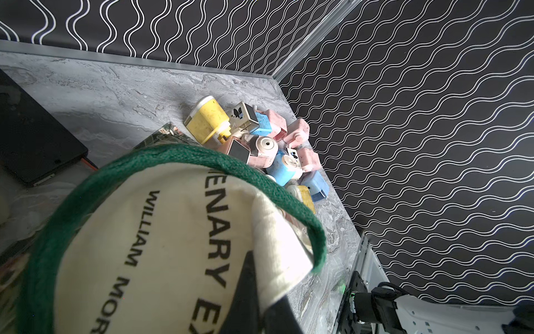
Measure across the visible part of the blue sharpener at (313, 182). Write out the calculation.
Real size ~ 9.0 cm
Edges: (307, 174), (324, 198)
Size in pixels = sqrt((324 - 307)**2 + (198 - 174)**2) = 29 px
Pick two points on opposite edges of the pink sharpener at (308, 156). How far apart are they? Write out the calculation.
Real size ~ 7.6 cm
Edges: (305, 147), (312, 170)
Size in pixels = sqrt((312 - 305)**2 + (170 - 147)**2) = 24 px
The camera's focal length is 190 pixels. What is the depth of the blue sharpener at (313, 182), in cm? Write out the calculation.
Distance = focal length * real size / size in pixels = 190 * 9.0 / 29 = 59.0 cm
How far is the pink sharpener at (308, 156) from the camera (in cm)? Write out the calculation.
Distance = focal length * real size / size in pixels = 190 * 7.6 / 24 = 60.2 cm
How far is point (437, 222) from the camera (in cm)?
63.2
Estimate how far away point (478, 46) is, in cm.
50.4
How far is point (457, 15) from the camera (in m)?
0.52
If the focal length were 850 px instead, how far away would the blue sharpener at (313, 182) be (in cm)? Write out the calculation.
Distance = focal length * real size / size in pixels = 850 * 9.0 / 29 = 263.8 cm
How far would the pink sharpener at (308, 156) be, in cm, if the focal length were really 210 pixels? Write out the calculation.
Distance = focal length * real size / size in pixels = 210 * 7.6 / 24 = 66.5 cm
